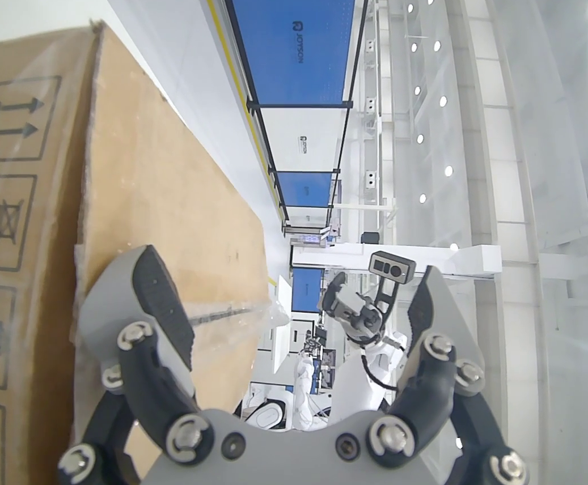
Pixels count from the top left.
- true distance the point at (259, 38) to the point at (345, 383) (m): 2.70
- true distance the point at (295, 128) to the point at (123, 384) (m): 3.49
- true distance the point at (341, 259) to the point at (216, 64) (m): 4.74
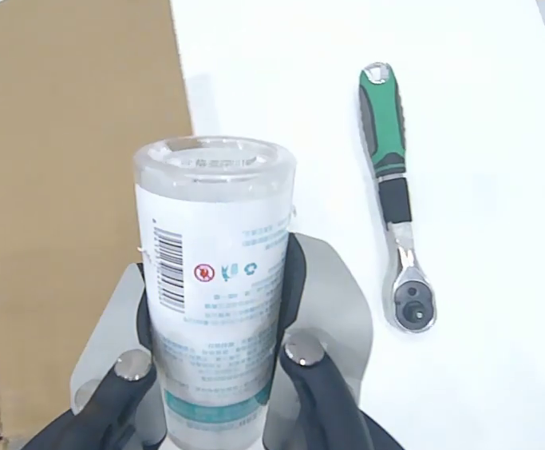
- true distance the point at (496, 104) to the point at (523, 280) (m): 0.13
- true distance the point at (88, 408) to the point at (409, 240) (m): 0.26
- true distance the point at (122, 340) to the point at (511, 20) (m): 0.37
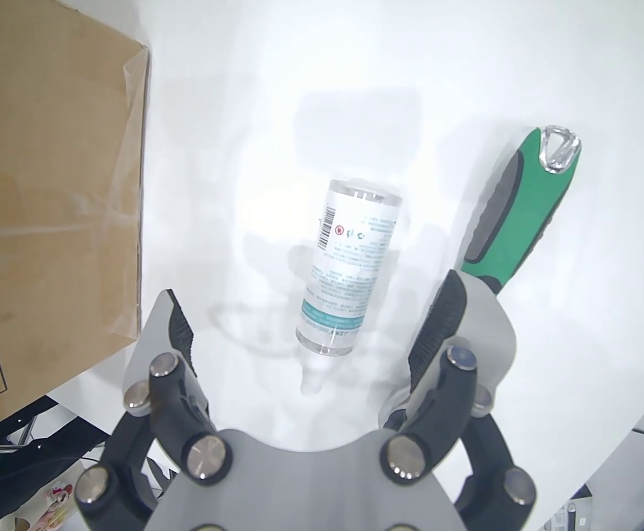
- true distance the point at (422, 48) to the point at (199, 281) (m): 0.21
- true distance the point at (107, 333) to the point at (219, 143) (m): 0.16
- true distance the point at (473, 17) to the point at (577, 416) (m): 0.24
